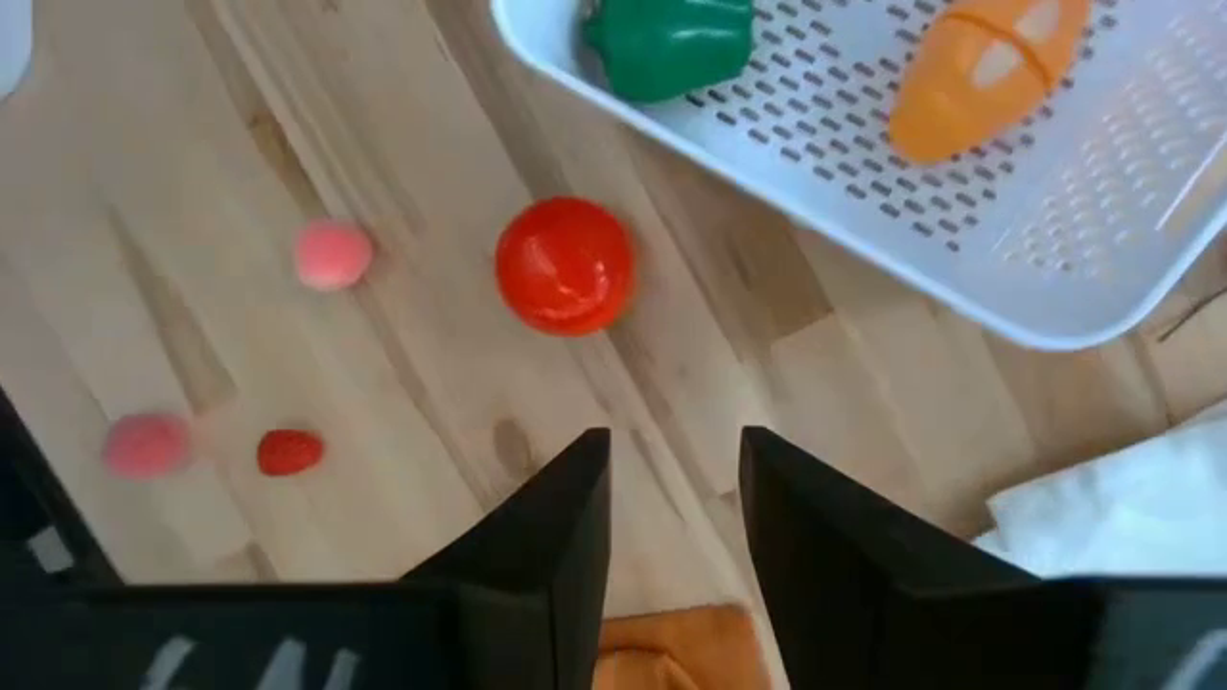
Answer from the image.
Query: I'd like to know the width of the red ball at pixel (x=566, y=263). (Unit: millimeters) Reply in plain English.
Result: Just about 52 mm.
